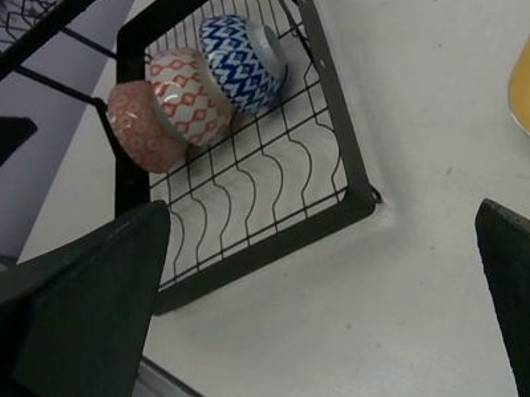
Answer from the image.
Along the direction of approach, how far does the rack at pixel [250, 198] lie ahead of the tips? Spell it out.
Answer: twenty-one centimetres
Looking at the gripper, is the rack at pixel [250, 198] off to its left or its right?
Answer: left
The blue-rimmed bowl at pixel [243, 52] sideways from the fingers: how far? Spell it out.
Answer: left by eight centimetres
